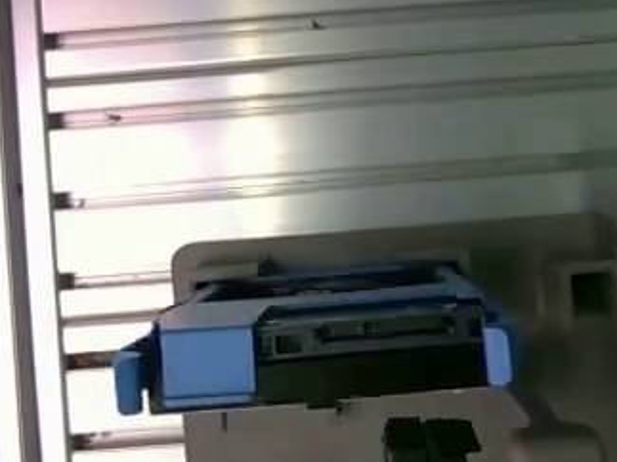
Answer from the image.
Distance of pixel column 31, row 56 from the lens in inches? The camera is separated from pixel column 31, row 56 by 15.1 in.
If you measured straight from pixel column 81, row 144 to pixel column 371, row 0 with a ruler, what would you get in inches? The 3D distance between pixel column 81, row 144 and pixel column 371, row 0 comes to 6.4 in.
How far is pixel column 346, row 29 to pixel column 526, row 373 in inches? A straight line from pixel column 346, row 29 to pixel column 526, row 373 would be 7.6 in long.
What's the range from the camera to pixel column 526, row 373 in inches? The distance between the lens and pixel column 526, row 373 is 14.6 in.
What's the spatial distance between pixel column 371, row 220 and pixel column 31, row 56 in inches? The real-world distance between pixel column 371, row 220 and pixel column 31, row 56 is approximately 7.4 in.
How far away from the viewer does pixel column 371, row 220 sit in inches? The camera is separated from pixel column 371, row 220 by 14.8 in.
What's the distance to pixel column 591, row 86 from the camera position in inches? Pixel column 591, row 86 appears at a camera distance of 14.4 in.
